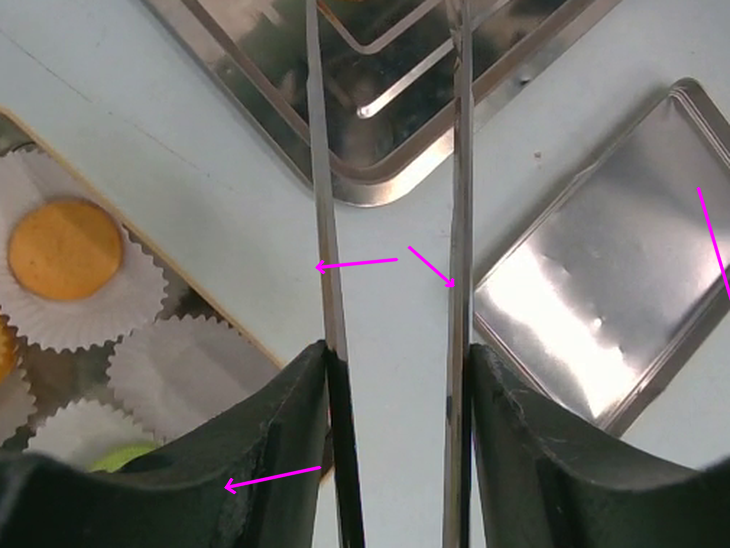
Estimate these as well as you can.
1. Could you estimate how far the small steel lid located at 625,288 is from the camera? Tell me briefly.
I'd estimate 31.0 cm.
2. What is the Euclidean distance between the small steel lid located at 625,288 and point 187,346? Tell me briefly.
approx 23.3 cm
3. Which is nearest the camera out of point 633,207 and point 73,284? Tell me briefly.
The closer one is point 73,284.
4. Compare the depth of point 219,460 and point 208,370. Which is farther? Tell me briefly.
That's point 208,370.
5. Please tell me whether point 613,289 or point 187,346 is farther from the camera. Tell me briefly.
It's point 613,289.
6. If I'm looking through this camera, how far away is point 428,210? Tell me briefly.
Roughly 29.1 cm from the viewpoint.
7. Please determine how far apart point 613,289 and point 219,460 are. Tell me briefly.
approx 28.2 cm
